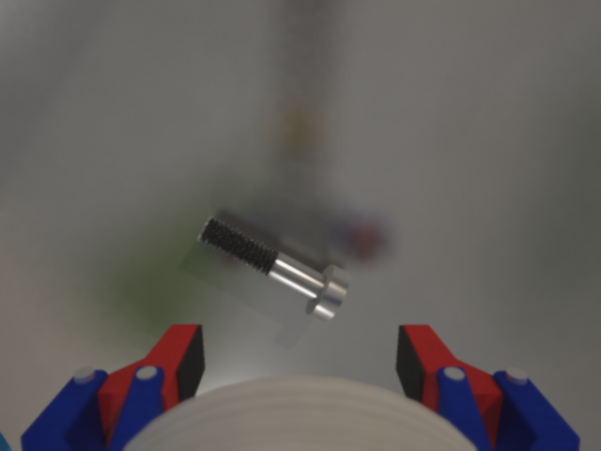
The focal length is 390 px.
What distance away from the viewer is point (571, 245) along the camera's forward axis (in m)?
0.17

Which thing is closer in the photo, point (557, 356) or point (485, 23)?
point (485, 23)

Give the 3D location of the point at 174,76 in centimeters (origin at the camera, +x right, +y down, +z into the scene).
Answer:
(-4.9, -5.8, 15.3)

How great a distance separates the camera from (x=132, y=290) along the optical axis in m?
0.17

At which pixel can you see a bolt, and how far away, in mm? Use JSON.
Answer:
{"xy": [284, 270], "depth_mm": 153}

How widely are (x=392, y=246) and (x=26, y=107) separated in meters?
0.16

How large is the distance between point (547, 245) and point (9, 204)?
8.97 inches

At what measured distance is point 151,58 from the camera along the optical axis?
0.15 meters

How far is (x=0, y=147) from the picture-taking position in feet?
0.52

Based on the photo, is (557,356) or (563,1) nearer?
(563,1)

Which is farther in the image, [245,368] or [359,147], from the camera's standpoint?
[245,368]

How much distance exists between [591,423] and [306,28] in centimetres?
22.2

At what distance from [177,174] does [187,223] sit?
0.02 metres

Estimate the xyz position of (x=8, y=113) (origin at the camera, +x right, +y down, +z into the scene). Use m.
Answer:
(-0.115, -0.044, 0.156)

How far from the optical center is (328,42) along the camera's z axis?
15.0 centimetres

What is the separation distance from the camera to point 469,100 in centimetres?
15.5

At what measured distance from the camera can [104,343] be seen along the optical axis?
179 millimetres

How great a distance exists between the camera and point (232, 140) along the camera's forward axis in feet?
0.52
